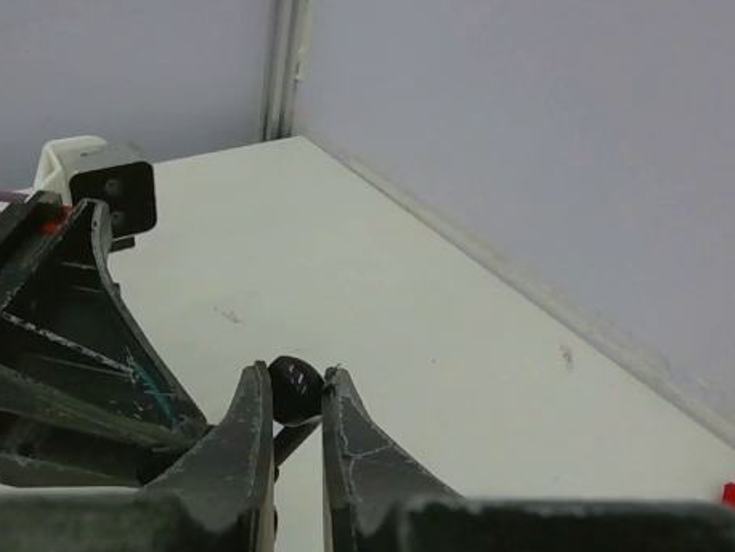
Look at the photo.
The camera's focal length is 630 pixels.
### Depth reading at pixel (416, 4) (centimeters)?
63.0

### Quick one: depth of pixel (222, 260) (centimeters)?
58.0

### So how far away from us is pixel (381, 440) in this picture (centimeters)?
9.8

